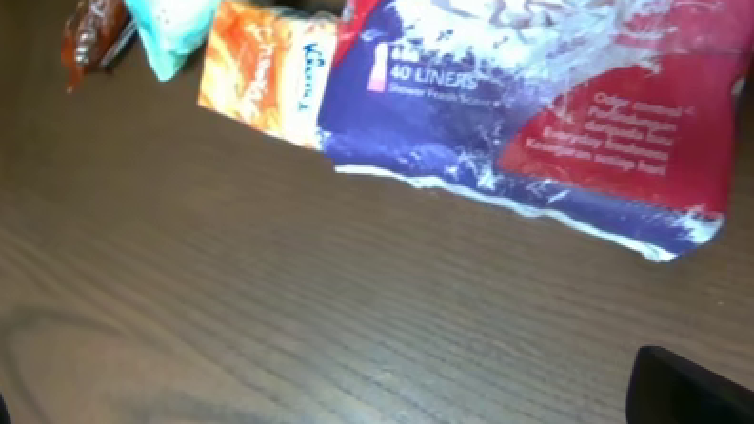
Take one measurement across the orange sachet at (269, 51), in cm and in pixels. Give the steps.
Actual size ~ 5.2 cm
Endpoints: (254, 128), (279, 7)
Size in the image = sqrt((279 - 254)**2 + (128 - 7)**2) = 124 px
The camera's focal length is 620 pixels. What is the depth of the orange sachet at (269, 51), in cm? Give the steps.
Distance = focal length * actual size / size in the image = 620 * 5.2 / 124 = 26.0 cm
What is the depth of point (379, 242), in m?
0.263
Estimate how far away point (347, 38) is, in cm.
22.2
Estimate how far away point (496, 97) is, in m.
0.191
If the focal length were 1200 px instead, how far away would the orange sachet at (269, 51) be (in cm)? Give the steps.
Distance = focal length * actual size / size in the image = 1200 * 5.2 / 124 = 50.3 cm
